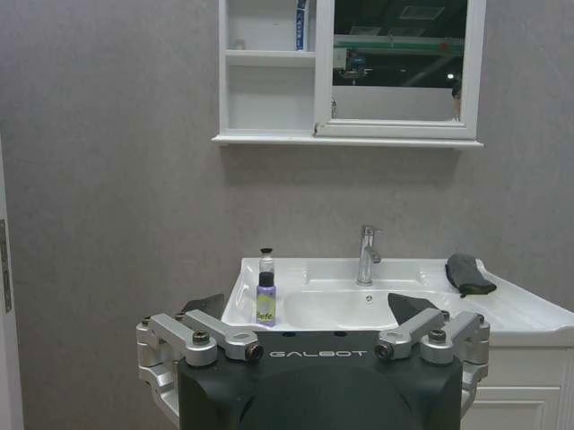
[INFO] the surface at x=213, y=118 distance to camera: 108.3 centimetres
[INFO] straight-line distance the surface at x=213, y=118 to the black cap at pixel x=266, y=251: 46.3 centimetres
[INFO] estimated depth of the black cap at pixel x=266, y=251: 91.5 centimetres
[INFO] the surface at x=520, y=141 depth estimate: 111.5 centimetres
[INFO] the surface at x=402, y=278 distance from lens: 114.4 centimetres
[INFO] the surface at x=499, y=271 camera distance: 118.1 centimetres
